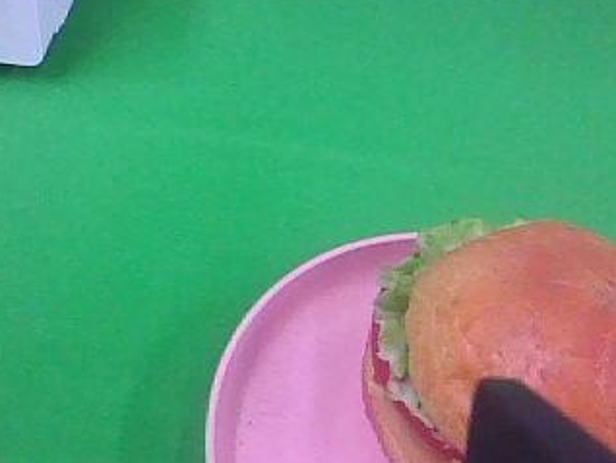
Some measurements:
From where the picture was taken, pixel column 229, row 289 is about 44.5 cm away.
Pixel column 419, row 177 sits 50.8 cm from the camera.
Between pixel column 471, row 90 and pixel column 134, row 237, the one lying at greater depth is pixel column 471, row 90.
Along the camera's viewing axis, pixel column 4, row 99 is 51.7 cm out.
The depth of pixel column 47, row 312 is 42.6 cm.
